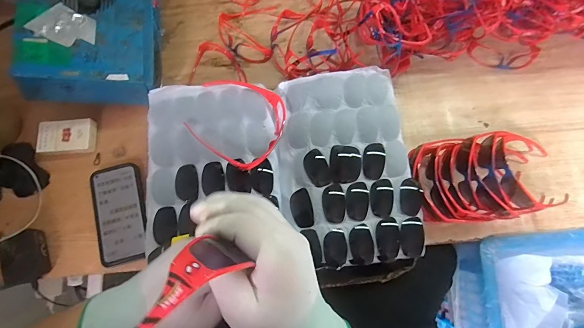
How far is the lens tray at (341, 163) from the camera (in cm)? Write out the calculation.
Opposite edges: (332, 72), (363, 283)
True span across the line of sight ≈ 32.2 cm
Apparent span = √((363 - 332)² + (283 - 72)²) = 213 px
Focal length ≈ 330 px
Distance from the camera = focal length × true span / apparent span = 330 × 32.2 / 213 = 49.9 cm
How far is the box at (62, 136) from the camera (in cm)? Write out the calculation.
Opposite edges: (36, 139), (97, 135)
True span across the line of sight ≈ 10.7 cm
Apparent span = √((97 - 36)² + (139 - 135)²) = 61 px
Distance from the camera = focal length × true span / apparent span = 330 × 10.7 / 61 = 57.9 cm
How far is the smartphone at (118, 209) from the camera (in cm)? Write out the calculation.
Opposite edges: (112, 166), (126, 263)
True span across the line of sight ≈ 16.4 cm
Apparent span = √((126 - 112)² + (263 - 166)²) = 98 px
Distance from the camera = focal length × true span / apparent span = 330 × 16.4 / 98 = 55.2 cm
